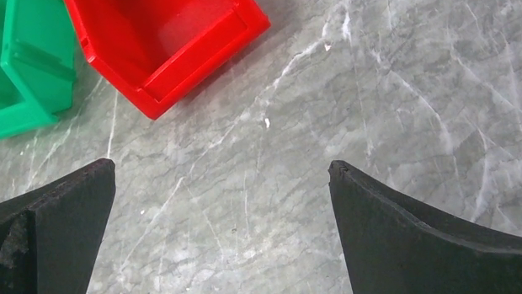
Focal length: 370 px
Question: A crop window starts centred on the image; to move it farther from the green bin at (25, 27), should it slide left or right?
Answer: right

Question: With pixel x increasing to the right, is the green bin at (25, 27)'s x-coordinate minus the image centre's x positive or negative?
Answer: negative

